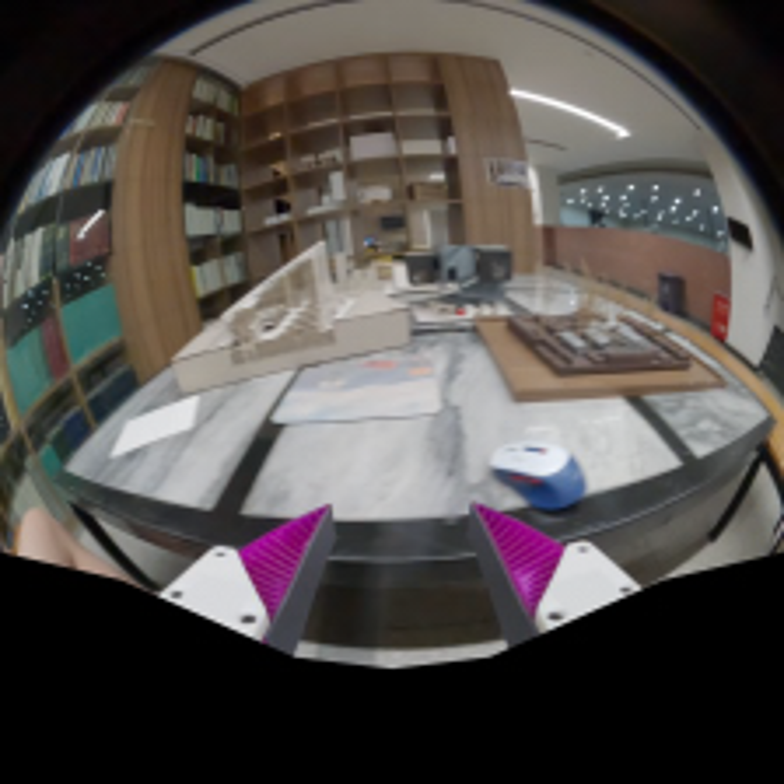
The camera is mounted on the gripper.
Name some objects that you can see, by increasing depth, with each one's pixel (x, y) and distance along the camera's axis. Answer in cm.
blue and white computer mouse: [551, 477], 24.8 cm
brown wooden board: [526, 376], 47.9 cm
white paper sheet: [180, 418], 48.2 cm
dark brown architectural model: [572, 344], 51.1 cm
mouse pad: [383, 386], 51.7 cm
white architectural model: [299, 316], 61.5 cm
wooden bookshelf: [218, 250], 218.3 cm

